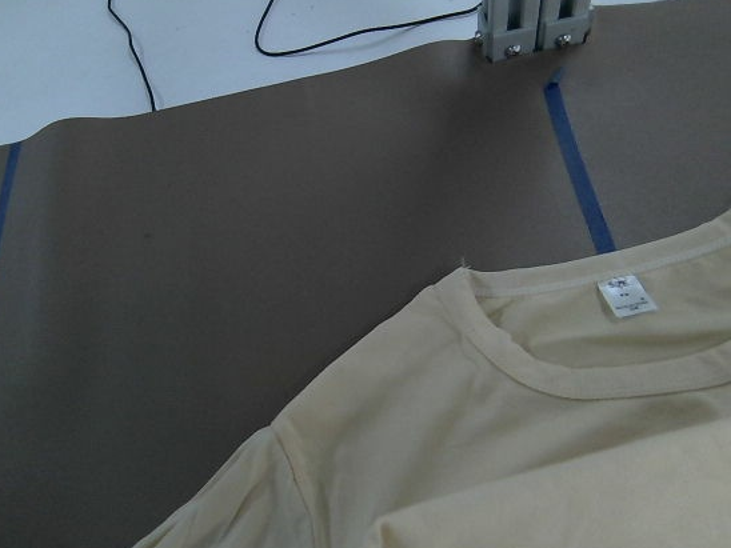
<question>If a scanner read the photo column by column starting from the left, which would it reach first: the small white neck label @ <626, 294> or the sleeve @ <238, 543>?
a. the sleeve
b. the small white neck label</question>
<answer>a.</answer>
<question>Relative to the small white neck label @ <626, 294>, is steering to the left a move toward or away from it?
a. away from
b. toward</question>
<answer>a.</answer>
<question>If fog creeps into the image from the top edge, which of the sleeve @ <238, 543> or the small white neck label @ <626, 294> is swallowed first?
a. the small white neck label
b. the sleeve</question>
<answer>a.</answer>
